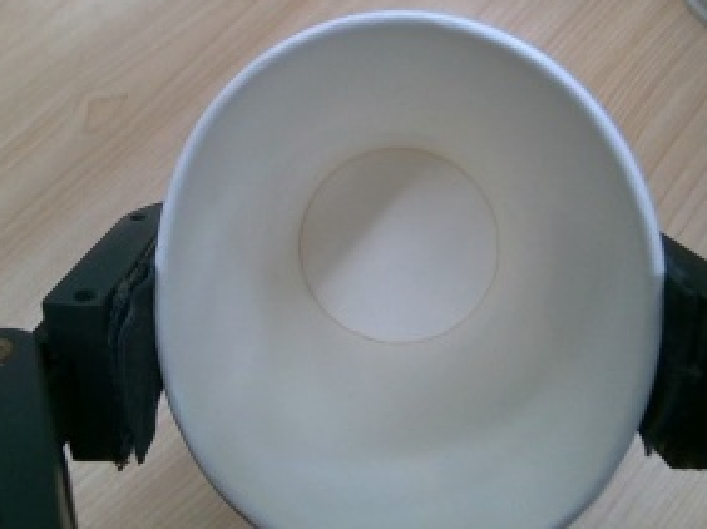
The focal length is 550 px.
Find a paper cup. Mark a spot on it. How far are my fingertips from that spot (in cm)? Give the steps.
Where the fingertips would meet: at (364, 264), depth ≈ 11.4 cm
Paper cup: at (409, 254), depth ≈ 12.9 cm
Forward = object depth - fingertip depth = 12.9 - 11.4 = 1.5 cm
Right of the fingertips ≈ 1.2 cm
Down from the fingertips ≈ -0.1 cm
Total distance = √(forward² + right² + down²) = √(1.5² + 1.2² + (-0.1)²) = 1.9 cm
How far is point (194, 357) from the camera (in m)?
0.084
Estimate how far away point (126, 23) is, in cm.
22.1
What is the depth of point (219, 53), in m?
0.219
